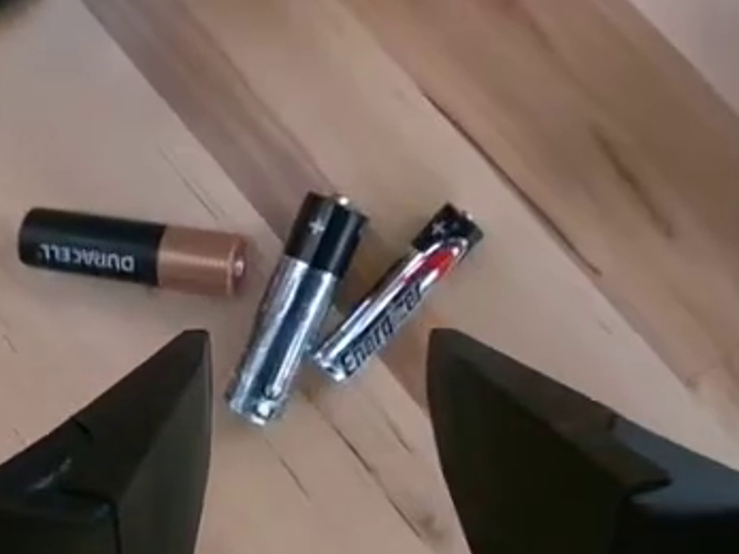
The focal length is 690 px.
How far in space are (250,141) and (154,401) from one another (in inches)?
3.46

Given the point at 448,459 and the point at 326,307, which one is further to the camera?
the point at 326,307

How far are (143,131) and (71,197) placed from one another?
0.023 meters

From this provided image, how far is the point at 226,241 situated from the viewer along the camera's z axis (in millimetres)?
146

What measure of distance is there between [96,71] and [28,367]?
0.072 m

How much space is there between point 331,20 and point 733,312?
10.3 centimetres

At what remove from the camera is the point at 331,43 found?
151mm

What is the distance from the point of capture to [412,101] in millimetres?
151

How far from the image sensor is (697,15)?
5.91 inches

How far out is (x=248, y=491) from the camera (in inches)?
6.08

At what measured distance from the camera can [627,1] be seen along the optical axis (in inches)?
5.91

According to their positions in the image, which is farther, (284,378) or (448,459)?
(284,378)

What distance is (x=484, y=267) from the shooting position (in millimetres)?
152

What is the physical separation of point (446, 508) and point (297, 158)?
0.082 metres

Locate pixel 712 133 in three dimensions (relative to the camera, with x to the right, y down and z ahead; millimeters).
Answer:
(68, -29, 151)

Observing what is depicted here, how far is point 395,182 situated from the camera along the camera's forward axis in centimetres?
15.2

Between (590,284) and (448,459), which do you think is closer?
(448,459)

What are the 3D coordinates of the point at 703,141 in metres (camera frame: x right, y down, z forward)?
(0.067, -0.028, 0.151)

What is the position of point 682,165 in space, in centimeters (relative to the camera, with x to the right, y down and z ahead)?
(6.3, -2.3, 15.1)

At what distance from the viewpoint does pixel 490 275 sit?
152 millimetres

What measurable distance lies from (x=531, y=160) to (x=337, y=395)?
0.065 metres
